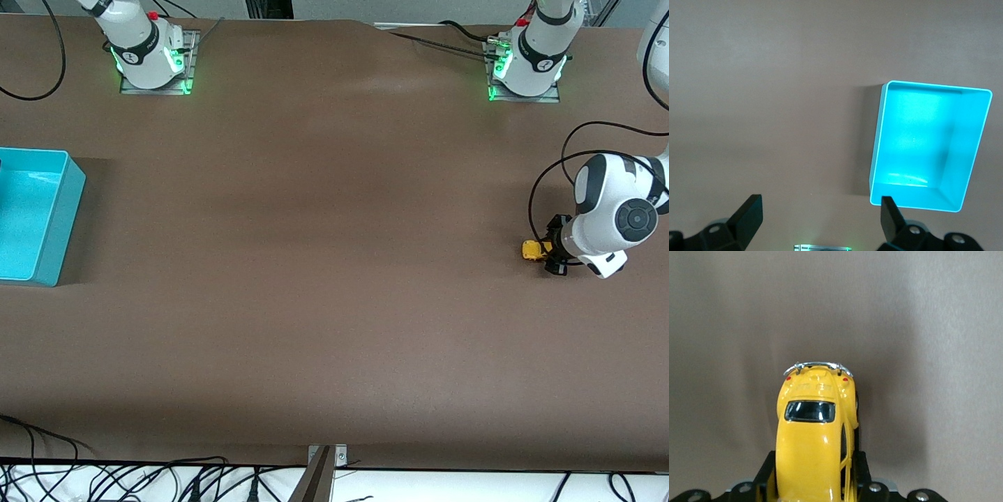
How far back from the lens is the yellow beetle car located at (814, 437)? 13.2 cm
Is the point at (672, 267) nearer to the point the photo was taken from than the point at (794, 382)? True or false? False
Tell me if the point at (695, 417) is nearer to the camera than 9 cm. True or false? False
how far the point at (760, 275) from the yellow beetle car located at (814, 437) 10.1 cm
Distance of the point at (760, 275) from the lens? 15.7 cm
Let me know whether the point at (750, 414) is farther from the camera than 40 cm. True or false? False
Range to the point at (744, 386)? 17.0 cm
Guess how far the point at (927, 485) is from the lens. 16.0 cm
